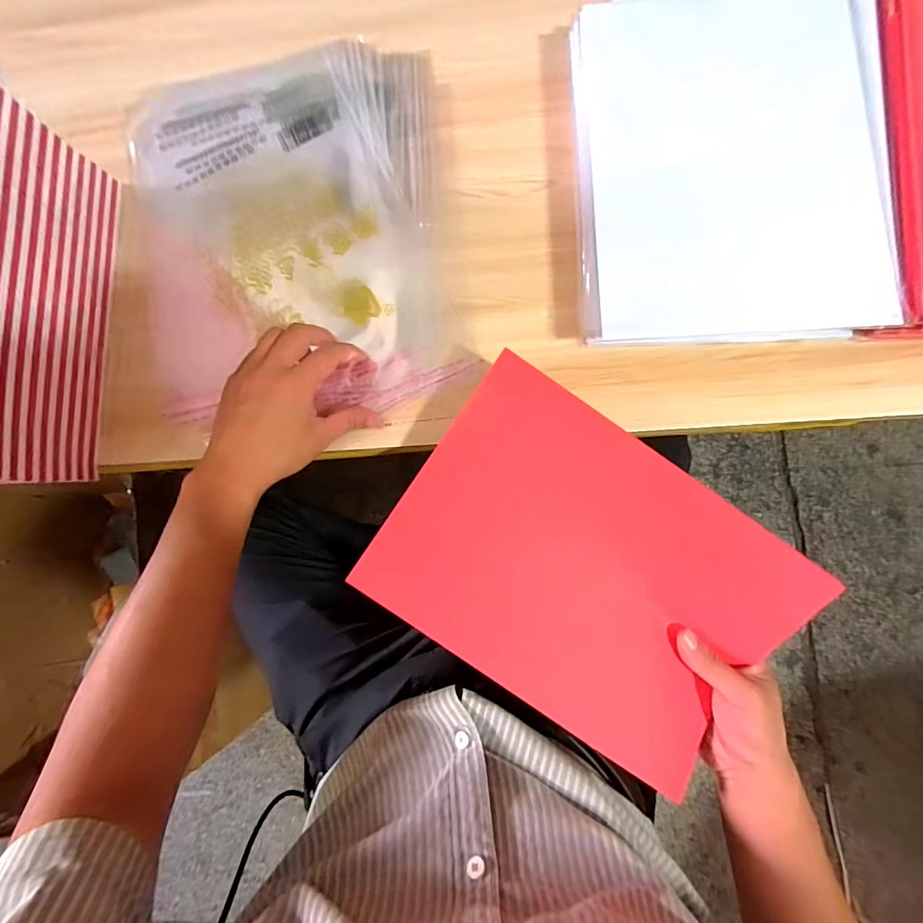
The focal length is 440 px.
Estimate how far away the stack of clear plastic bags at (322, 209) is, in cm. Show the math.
Edge pixels: (329, 44), (381, 409)
Actual span ≈ 34.4 cm
Span in the image = √((381 − 329)² + (409 − 44)²) = 369 px
Depth = focal length × actual span / span in the image = 440 × 34.4 / 369 = 41.0 cm
